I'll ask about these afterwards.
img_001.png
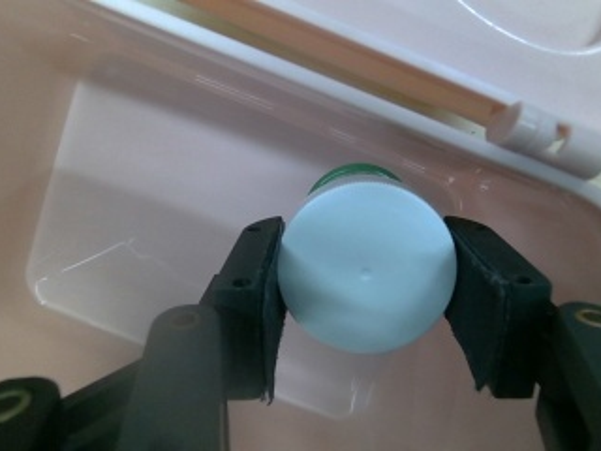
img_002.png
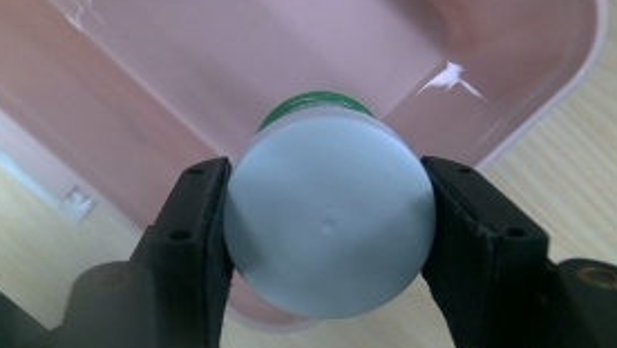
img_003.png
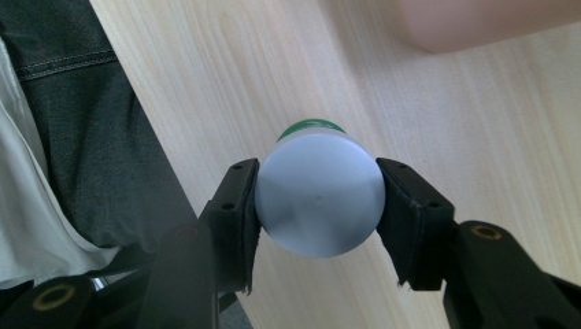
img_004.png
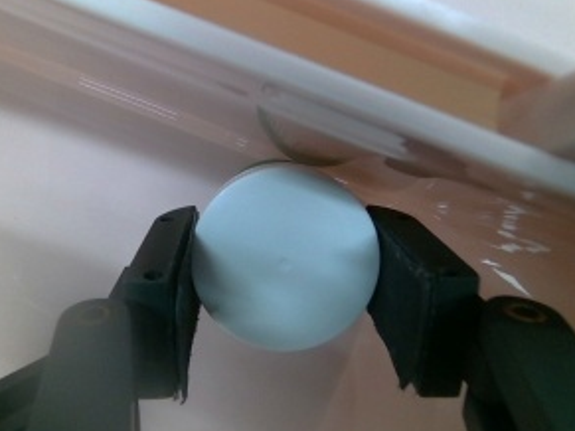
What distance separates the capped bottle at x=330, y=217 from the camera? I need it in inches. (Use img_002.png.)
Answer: 3.5 inches.
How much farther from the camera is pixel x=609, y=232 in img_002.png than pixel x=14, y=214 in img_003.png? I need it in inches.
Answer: 2.6 inches.
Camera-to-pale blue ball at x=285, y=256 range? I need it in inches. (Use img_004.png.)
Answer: 3.5 inches.
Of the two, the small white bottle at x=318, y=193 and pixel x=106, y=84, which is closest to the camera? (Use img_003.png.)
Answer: The small white bottle at x=318, y=193.
